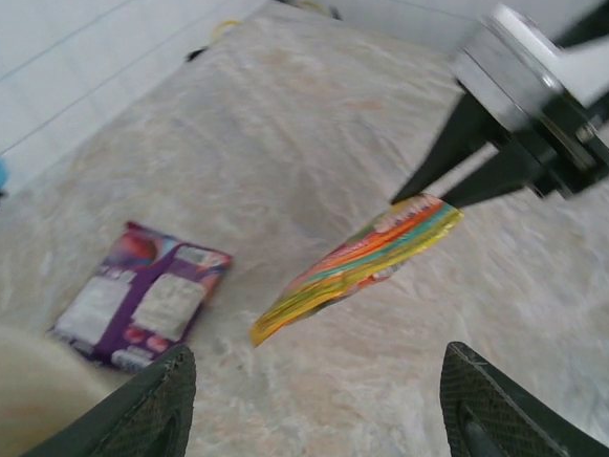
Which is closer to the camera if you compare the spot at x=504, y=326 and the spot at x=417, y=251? the spot at x=417, y=251
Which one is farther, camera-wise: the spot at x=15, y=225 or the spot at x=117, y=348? the spot at x=15, y=225
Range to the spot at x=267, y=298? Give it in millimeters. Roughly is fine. 430 mm
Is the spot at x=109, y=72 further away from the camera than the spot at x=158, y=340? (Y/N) Y
